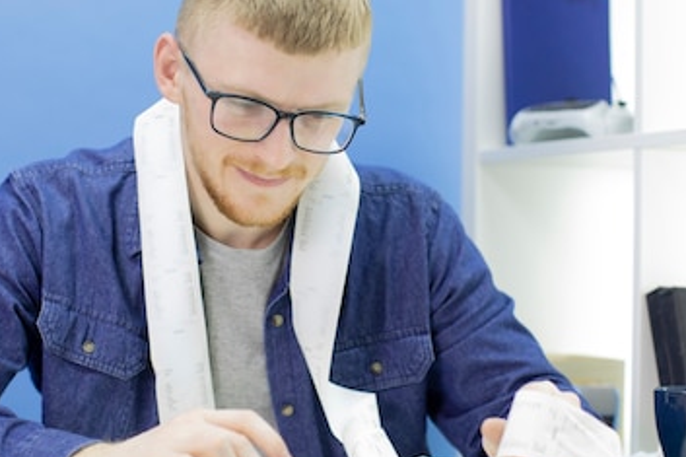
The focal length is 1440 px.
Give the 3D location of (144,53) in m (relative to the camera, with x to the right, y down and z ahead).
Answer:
(-0.36, -0.32, 2.60)

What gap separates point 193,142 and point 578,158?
0.96 meters

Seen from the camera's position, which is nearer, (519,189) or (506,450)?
(506,450)

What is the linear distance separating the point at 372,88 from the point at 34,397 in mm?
874

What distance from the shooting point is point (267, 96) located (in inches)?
66.0

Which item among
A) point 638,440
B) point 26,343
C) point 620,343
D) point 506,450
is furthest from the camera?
point 620,343

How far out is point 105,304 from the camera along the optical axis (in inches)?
73.0

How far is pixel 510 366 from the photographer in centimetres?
188

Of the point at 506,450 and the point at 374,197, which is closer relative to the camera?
the point at 506,450

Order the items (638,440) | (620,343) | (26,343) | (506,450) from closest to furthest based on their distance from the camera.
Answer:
(506,450) → (26,343) → (638,440) → (620,343)

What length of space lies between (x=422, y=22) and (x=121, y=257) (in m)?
1.17

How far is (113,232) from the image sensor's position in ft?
6.24

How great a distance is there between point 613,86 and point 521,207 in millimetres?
295

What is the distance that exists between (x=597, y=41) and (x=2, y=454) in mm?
1646

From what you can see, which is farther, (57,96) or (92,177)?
(57,96)

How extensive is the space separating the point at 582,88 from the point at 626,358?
1.72 ft

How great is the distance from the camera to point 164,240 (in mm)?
1861

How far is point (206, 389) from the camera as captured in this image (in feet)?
6.05

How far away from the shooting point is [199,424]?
128cm

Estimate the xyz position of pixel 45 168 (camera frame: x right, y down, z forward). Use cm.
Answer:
(-40, -8, 192)

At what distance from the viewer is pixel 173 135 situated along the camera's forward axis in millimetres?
1933

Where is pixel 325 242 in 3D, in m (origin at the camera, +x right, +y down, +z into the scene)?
(-0.02, 0.02, 1.93)

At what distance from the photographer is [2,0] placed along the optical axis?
8.11 feet
